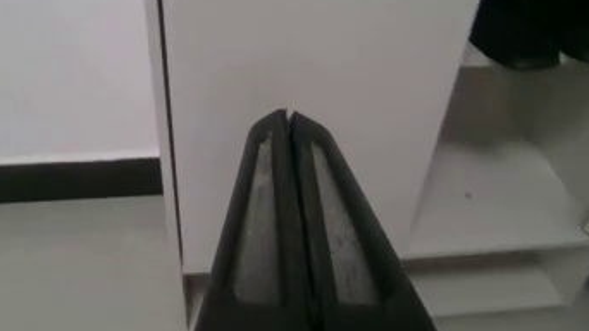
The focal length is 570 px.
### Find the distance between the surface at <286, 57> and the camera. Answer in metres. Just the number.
0.418

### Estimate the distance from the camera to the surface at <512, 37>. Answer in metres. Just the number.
0.551

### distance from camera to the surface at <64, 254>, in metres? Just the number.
0.733

